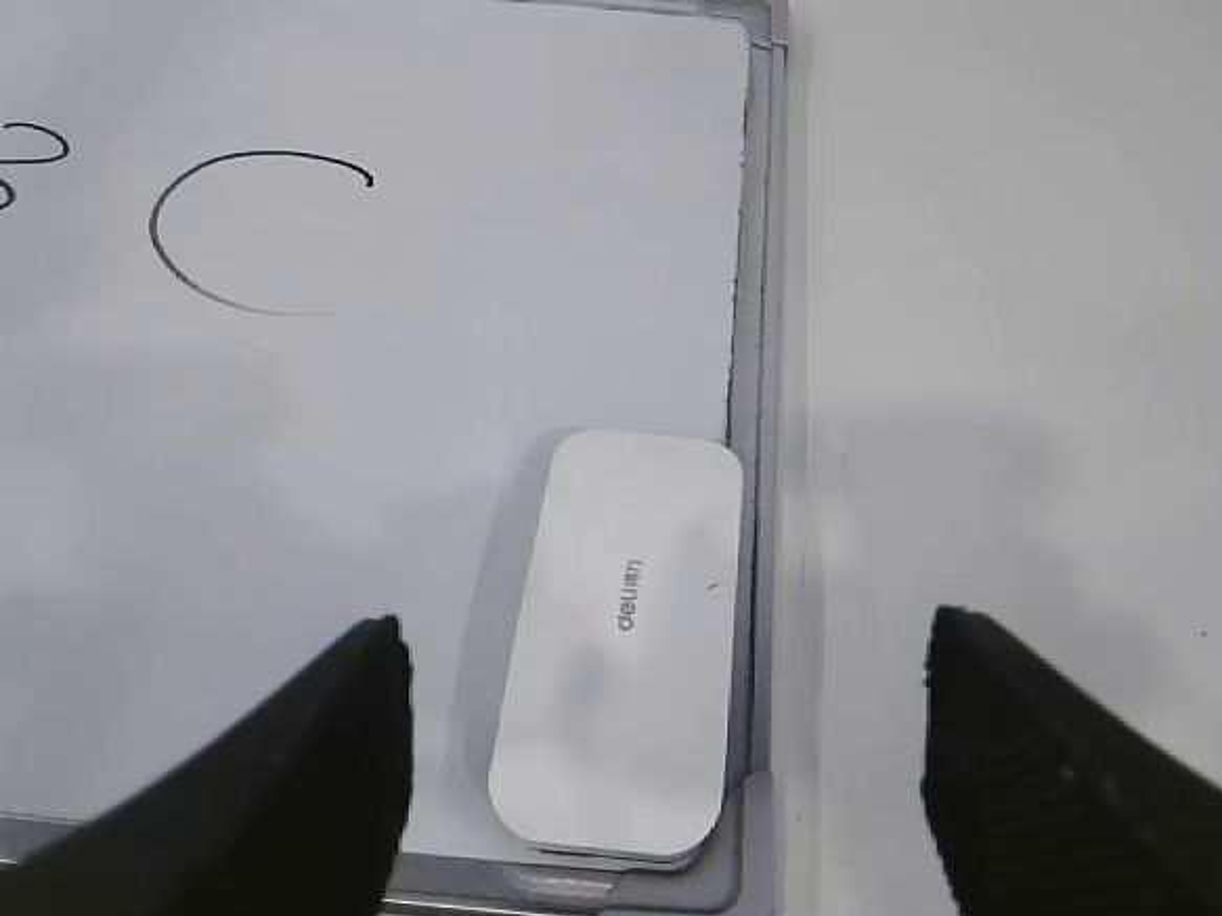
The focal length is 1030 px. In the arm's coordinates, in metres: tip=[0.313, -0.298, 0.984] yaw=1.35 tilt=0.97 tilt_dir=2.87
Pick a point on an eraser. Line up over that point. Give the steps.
Eraser: at (621, 642)
Spot straight below the gripper: (608, 907)
Gap right in the picture ~ 0.002 m
Gap up in the picture ~ 0.064 m
Picture right, in the arm's axes = (cos(yaw), sin(yaw)) = (cos(1.35), sin(1.35)) = (0.219, 0.976)
Picture up, in the arm's axes = (-sin(yaw), cos(yaw)) = (-0.976, 0.219)
Move = gap right * picture right + gap up * picture up = 0.002 * (0.219, 0.976) + 0.064 * (-0.976, 0.219) = (-0.062, 0.016) m
New position = tip + move = (0.313, -0.298) + (-0.062, 0.016) = (0.251, -0.282) m
Distance to move = sqrt((-0.062)**2 + 0.016**2) = 0.064 m
Lined up to begin with (within 0.02 m)? 0.064 >= 0.02, so no
